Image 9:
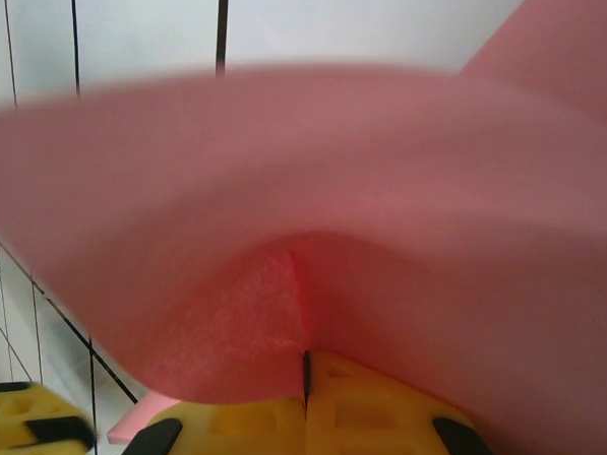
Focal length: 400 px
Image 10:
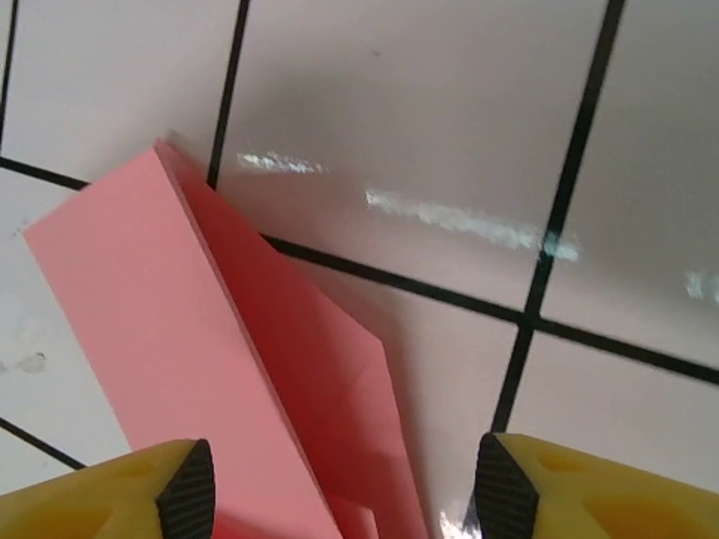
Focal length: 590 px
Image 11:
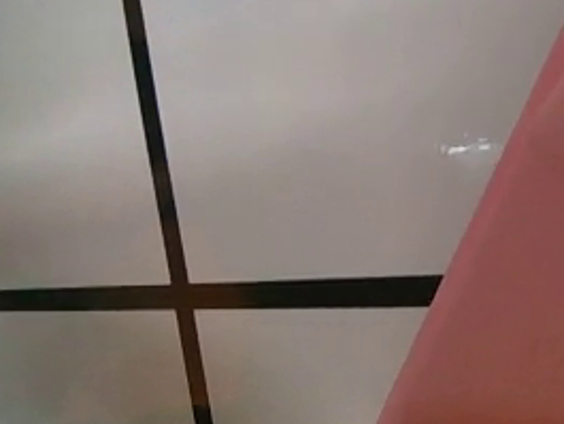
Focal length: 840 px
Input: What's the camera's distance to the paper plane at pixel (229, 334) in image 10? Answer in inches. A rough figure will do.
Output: 5
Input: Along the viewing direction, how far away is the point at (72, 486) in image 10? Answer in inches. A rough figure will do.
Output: 3
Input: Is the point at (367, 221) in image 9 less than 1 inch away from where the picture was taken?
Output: no
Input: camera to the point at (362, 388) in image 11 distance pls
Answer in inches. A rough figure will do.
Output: 4
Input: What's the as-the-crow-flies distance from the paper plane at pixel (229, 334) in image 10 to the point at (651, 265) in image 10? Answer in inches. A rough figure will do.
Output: 4
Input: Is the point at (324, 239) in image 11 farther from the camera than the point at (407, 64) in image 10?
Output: no
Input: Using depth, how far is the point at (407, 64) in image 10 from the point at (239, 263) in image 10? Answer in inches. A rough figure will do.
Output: 3
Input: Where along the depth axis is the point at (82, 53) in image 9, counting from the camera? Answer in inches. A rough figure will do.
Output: 6
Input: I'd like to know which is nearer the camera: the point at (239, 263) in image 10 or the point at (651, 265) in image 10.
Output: point at (651, 265) in image 10
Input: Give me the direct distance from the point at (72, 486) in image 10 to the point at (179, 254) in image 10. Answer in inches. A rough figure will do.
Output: 3
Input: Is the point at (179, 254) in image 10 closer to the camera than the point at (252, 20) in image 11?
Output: no
